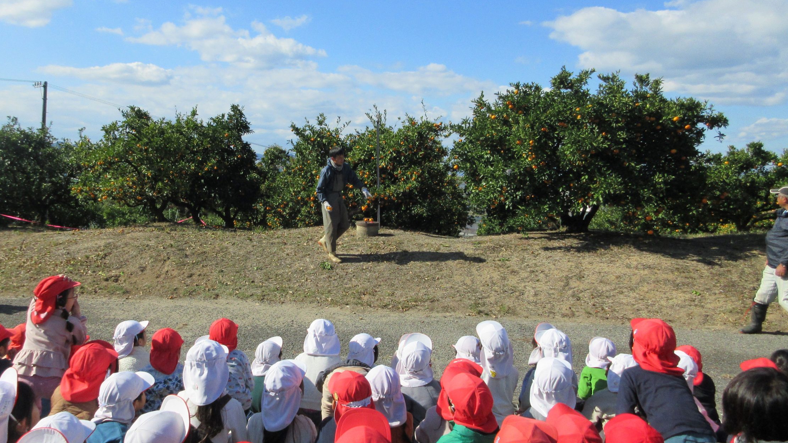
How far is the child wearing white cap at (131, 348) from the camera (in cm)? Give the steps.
Opposite edges: (131, 319), (131, 371)
True span ~ 39.7 cm
Span in pixels = 371 - 319 = 52 px
Focal length ~ 540 px
Distance = focal length * true span / span in pixels = 540 * 39.7 / 52 = 412.3 cm
